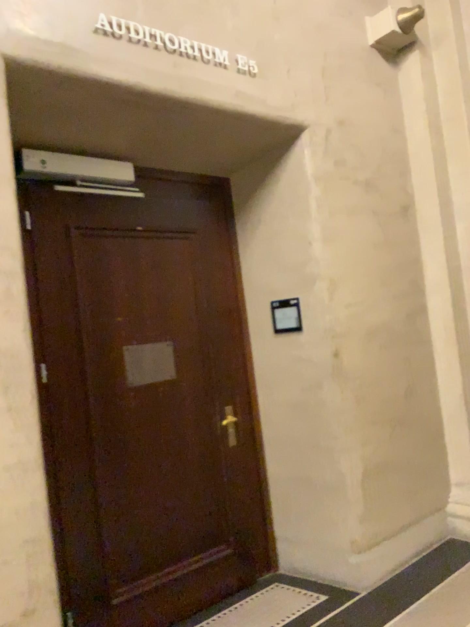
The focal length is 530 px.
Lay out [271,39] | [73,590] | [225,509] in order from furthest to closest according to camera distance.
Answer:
1. [225,509]
2. [271,39]
3. [73,590]

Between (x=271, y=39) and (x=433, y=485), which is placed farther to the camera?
(x=433, y=485)

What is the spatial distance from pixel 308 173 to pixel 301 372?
1.17 metres

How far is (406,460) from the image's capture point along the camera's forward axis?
3402 mm

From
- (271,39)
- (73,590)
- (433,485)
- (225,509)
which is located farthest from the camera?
(433,485)

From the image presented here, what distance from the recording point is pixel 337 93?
130 inches

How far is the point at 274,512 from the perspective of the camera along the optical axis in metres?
3.34

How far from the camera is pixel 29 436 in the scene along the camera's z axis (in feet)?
6.34

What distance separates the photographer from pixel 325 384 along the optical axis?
307cm

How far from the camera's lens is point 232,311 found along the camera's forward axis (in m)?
3.37

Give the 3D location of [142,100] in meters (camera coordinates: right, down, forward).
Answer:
(-0.43, -0.98, 2.43)

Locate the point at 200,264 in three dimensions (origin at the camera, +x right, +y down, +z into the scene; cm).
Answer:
(-22, -29, 322)

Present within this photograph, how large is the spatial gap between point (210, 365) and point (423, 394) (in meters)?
1.52

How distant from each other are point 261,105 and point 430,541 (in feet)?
9.57

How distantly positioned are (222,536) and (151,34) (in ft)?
8.95

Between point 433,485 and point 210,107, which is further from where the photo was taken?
point 433,485

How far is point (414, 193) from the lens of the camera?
365 centimetres

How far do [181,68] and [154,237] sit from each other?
0.92 meters

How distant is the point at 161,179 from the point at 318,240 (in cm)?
99

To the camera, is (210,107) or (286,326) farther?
(286,326)

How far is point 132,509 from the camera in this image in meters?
2.77

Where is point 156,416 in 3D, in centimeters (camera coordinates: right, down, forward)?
(-44, 58, 293)

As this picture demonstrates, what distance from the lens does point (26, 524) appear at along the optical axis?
6.20ft
